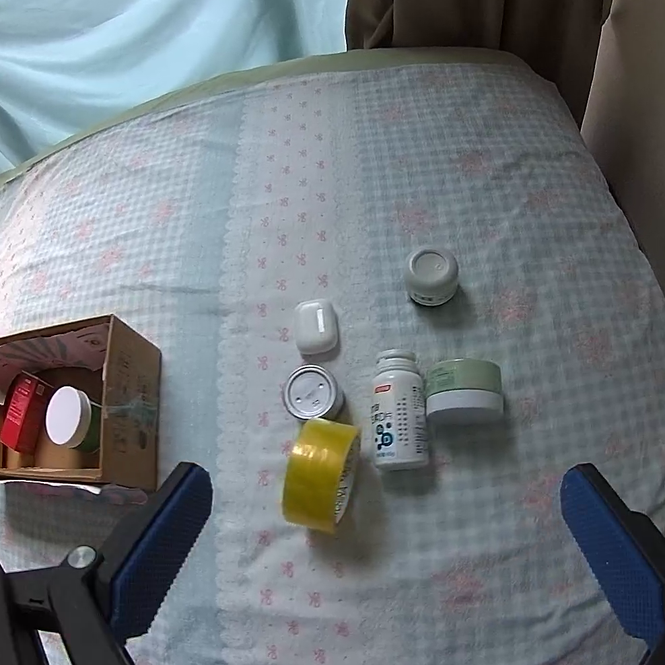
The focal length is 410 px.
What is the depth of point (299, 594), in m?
0.334
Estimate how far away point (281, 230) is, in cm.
47.9
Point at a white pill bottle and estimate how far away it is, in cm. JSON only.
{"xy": [400, 412], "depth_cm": 35.4}
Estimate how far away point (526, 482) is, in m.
0.357
